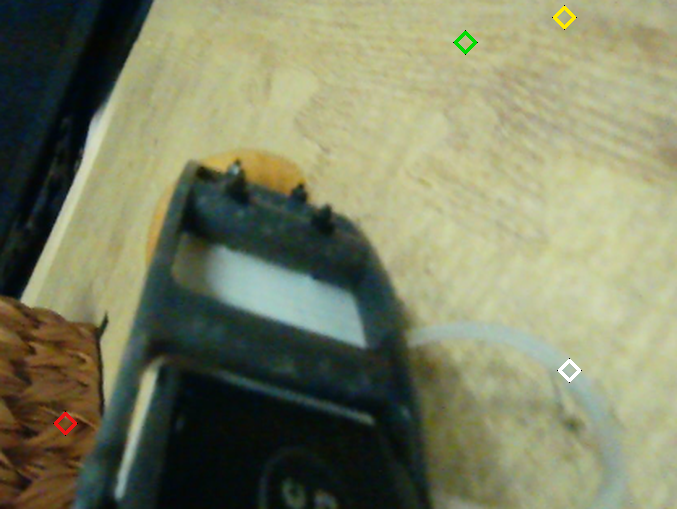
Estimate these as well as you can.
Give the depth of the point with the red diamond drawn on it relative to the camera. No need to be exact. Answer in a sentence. The depth of the point with the red diamond drawn on it is 22 cm.
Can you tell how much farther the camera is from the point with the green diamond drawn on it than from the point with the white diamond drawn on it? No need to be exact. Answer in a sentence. The depth gap between the point with the white diamond drawn on it and the farther point with the green diamond drawn on it is 4 cm.
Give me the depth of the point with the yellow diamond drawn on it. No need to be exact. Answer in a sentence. From where the picture was taken, the point with the yellow diamond drawn on it is about 12 cm away.
